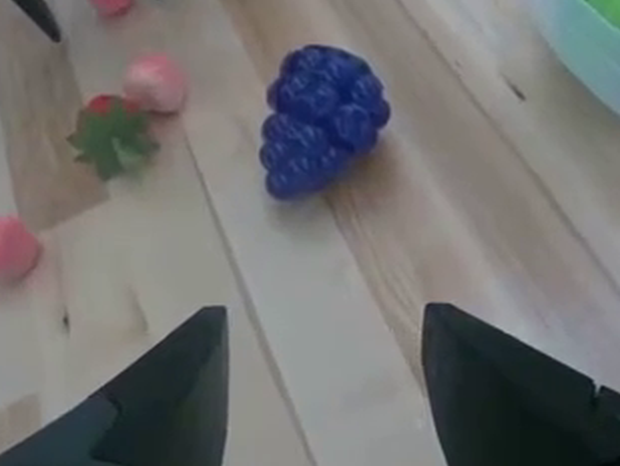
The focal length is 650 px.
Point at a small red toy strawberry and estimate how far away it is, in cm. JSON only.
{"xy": [113, 143], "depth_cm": 29.1}
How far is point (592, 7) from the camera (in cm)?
23.5
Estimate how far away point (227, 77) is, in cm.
32.2
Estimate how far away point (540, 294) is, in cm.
23.4
